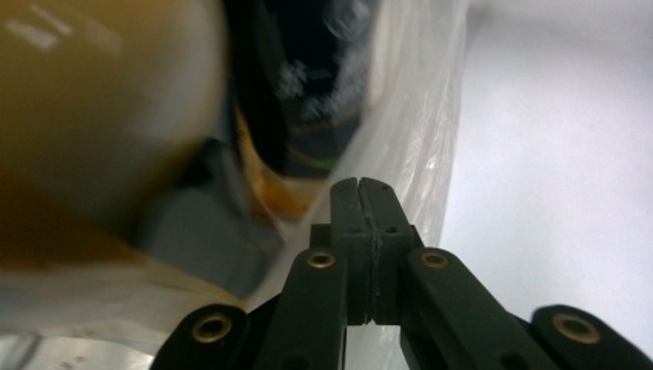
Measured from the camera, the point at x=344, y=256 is 72 millimeters away.
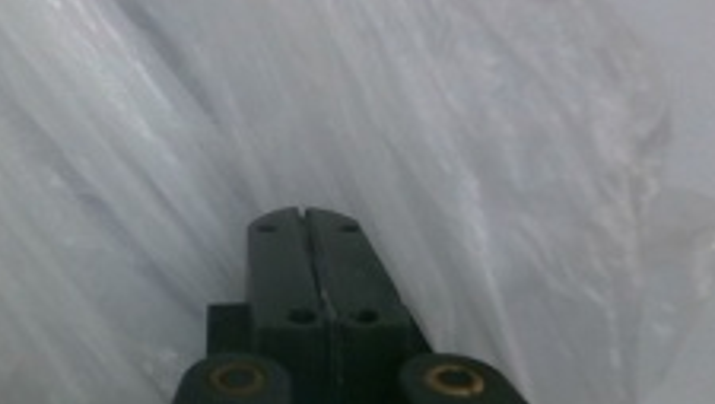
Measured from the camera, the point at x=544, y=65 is 132 millimeters away.
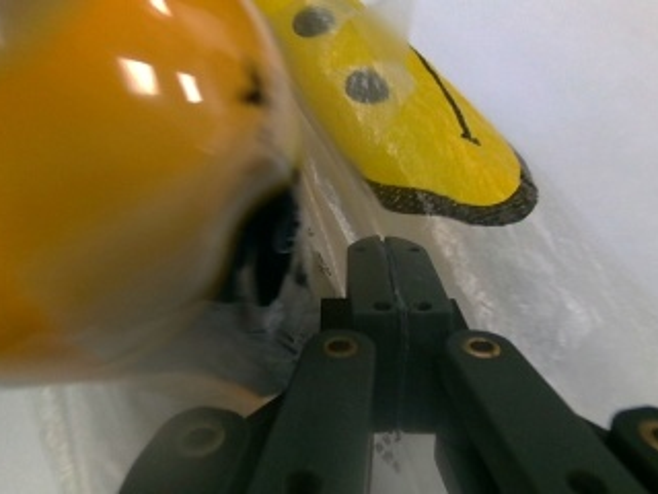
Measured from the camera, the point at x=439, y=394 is 78 millimeters away.
